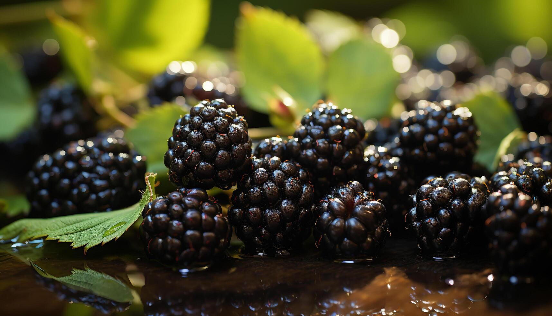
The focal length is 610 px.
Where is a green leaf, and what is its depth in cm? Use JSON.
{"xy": [277, 58], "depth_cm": 17.0}
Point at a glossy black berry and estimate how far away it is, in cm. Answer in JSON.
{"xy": [86, 177], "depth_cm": 14.2}
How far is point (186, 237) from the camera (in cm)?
12.2
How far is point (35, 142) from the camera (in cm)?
18.8
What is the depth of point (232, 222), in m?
0.130
